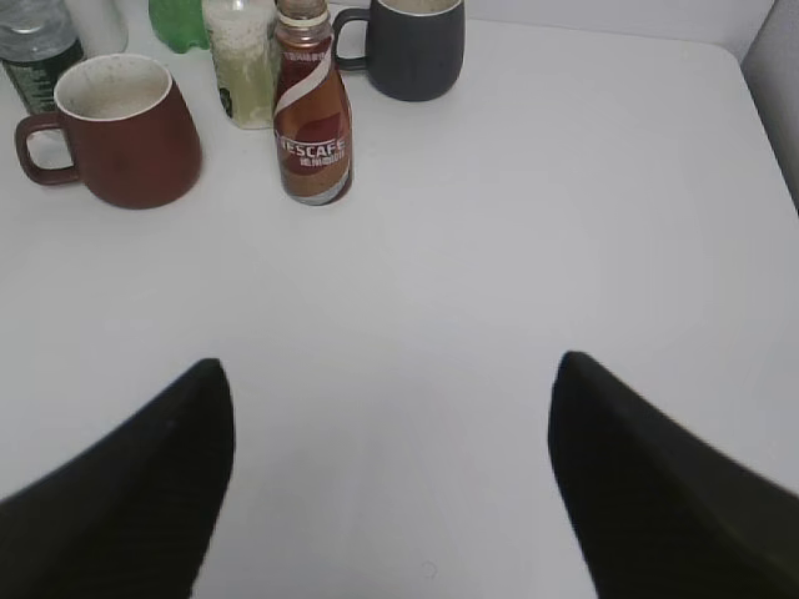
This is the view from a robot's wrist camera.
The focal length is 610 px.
- width of the cup at (129, 165) in scene: 10.1 cm
- the cup at (129, 165) distance to camera: 42.6 cm
- depth reading for the bottle at (312, 105): 41.1 cm
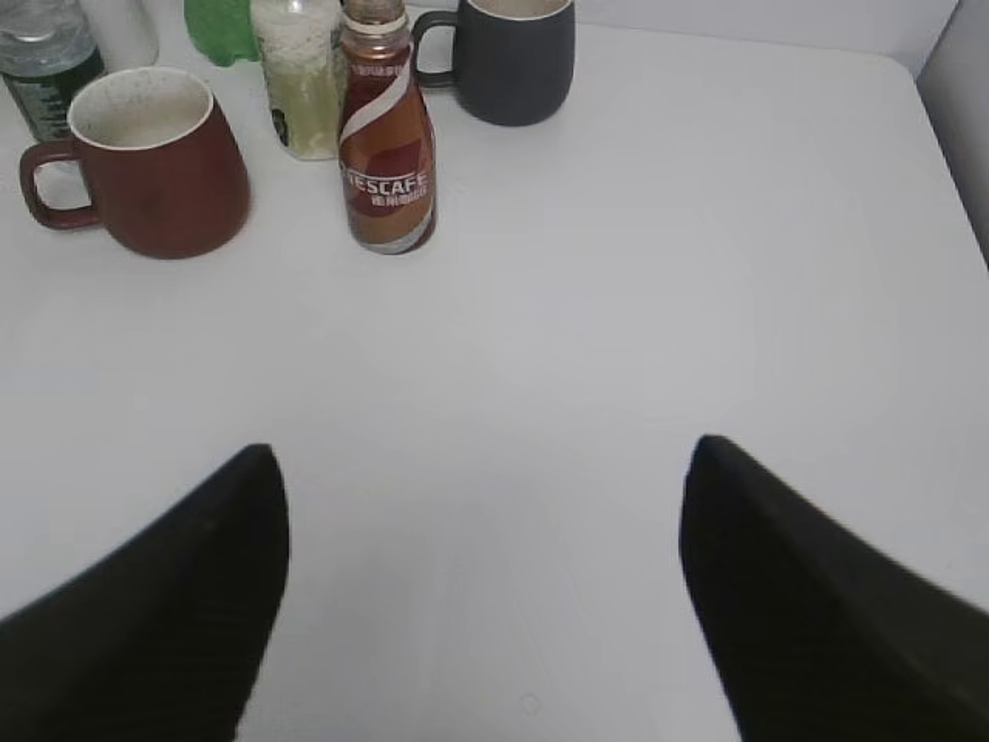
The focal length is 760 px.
- the bottle at (387, 130) distance to camera: 41.2 cm
- depth reading for the cup at (190, 186): 42.8 cm
